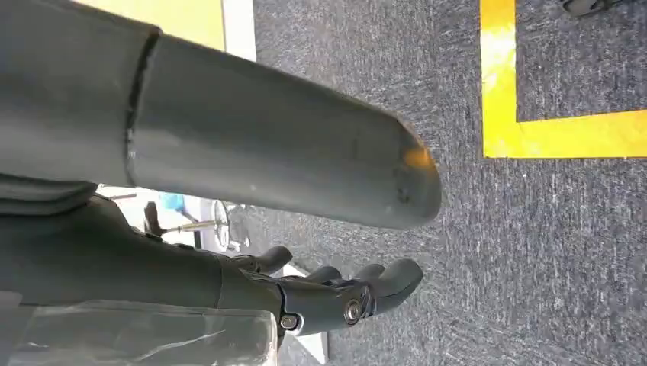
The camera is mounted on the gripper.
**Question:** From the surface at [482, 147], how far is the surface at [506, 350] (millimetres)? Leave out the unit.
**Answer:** 387

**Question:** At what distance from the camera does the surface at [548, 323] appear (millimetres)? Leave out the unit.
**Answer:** 550

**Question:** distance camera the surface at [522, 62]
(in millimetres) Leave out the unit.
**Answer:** 527

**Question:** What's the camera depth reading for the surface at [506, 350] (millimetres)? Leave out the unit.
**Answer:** 620

